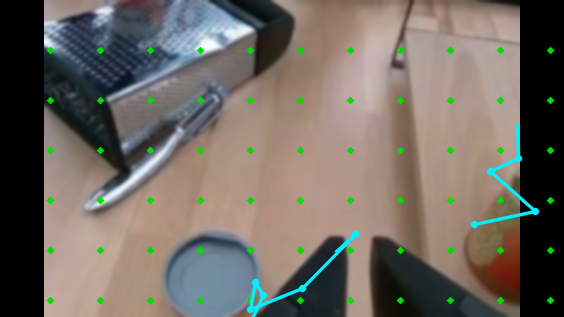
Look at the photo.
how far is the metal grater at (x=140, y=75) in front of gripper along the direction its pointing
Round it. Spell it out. twenty-six centimetres
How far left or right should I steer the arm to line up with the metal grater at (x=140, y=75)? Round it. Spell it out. fifteen centimetres left
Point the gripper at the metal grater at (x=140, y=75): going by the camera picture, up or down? up
